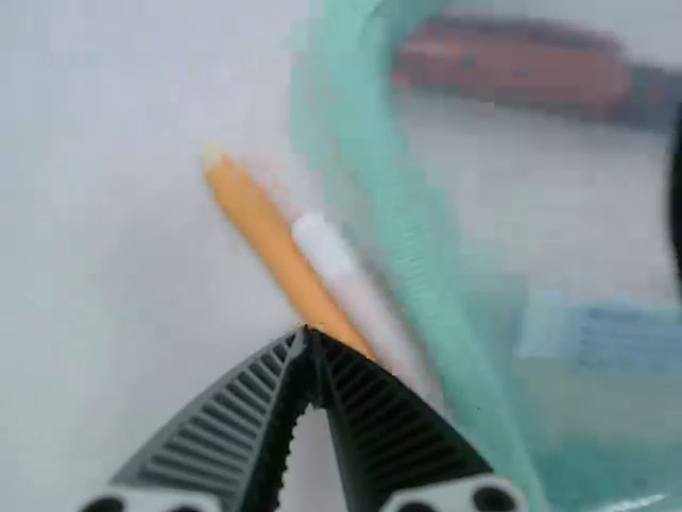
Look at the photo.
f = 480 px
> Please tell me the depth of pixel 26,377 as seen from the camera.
5.9 inches
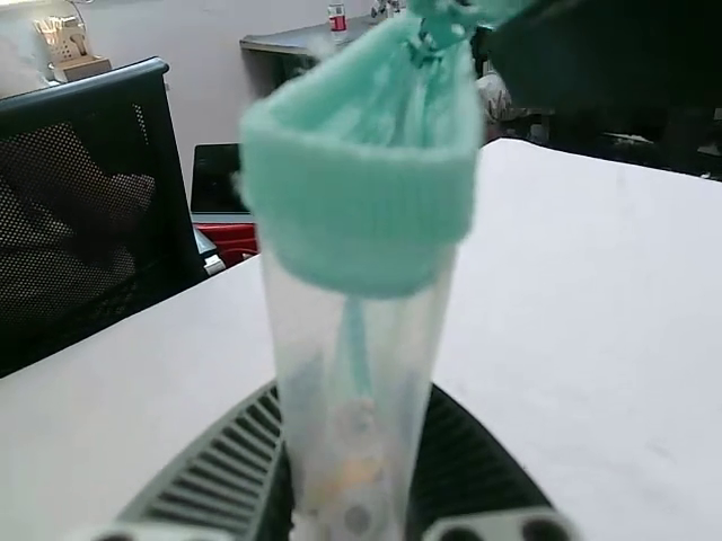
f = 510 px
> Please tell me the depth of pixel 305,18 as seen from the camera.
96.5 inches
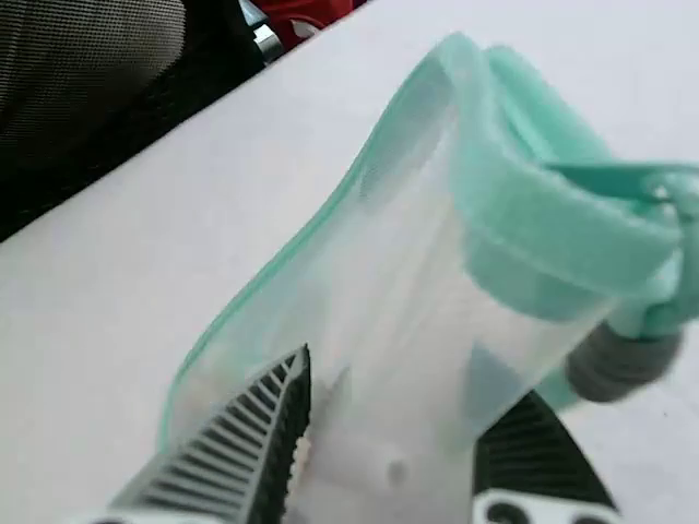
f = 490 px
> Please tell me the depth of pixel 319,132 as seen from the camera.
11.6 inches
